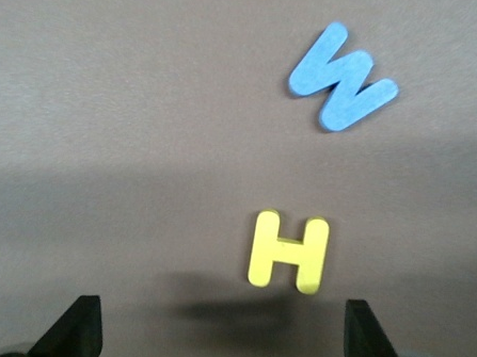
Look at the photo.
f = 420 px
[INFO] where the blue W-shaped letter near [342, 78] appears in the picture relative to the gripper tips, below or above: Above.
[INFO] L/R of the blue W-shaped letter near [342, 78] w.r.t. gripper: Right.
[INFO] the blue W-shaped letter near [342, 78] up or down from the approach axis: Up.
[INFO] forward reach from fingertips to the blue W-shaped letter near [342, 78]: 0.3 in.
